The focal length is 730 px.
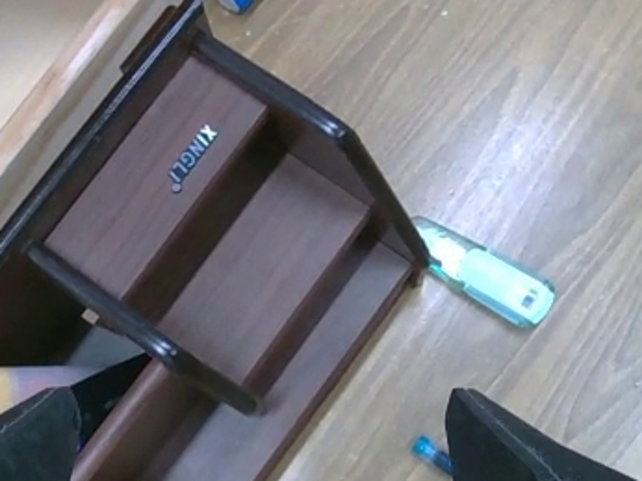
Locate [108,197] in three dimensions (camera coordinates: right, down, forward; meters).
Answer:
(-0.080, -0.016, 0.274)

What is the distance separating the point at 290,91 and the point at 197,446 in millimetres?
165

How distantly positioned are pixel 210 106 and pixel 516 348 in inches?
7.91

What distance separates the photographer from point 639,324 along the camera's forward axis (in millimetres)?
374

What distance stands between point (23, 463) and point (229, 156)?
0.577 feet

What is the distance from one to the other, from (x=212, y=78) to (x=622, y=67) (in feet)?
0.810

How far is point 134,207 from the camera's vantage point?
273mm

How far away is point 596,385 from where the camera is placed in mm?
367

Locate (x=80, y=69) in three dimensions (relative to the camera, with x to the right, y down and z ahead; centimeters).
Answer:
(-12.6, -8.8, 38.3)

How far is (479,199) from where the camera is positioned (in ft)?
1.312

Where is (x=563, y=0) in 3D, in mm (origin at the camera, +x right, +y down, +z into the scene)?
(136, -134, 430)

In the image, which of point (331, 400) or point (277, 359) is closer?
point (277, 359)

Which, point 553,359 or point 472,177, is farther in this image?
point 472,177

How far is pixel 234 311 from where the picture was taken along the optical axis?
30.2 cm

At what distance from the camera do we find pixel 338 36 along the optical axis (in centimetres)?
43.5

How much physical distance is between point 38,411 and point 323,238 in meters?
0.194

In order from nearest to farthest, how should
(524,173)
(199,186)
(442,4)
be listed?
(199,186) < (524,173) < (442,4)

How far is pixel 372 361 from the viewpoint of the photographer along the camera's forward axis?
0.378 meters

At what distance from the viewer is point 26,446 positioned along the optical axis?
118mm

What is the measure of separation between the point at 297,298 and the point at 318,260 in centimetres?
1.8

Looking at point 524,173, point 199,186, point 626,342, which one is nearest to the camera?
point 199,186

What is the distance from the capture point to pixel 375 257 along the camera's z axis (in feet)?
1.142

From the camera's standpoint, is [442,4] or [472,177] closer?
[472,177]
